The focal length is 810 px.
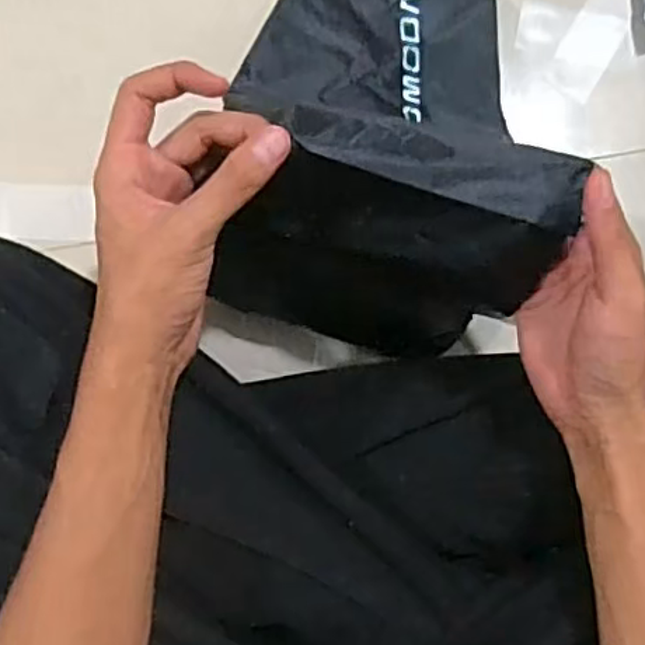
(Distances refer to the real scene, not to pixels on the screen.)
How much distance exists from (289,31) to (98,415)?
287 millimetres

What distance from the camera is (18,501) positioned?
1.301 feet

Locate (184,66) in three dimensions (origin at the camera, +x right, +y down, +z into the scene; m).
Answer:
(-0.065, -0.123, 0.385)

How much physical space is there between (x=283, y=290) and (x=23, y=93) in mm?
259

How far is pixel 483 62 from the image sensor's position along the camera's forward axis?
0.558 m

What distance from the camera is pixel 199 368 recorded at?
1.612ft

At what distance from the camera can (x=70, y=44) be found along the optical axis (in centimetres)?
62.3

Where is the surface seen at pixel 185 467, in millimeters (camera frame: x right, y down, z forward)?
(-77, 81, 471)

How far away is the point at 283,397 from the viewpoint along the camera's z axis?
0.507m

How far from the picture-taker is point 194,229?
0.373 metres

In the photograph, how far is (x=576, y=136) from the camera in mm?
593

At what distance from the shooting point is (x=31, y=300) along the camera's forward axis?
39.8 centimetres

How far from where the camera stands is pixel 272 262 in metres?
0.550

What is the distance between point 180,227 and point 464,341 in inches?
11.04

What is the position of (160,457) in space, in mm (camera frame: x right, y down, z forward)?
(-76, 63, 395)
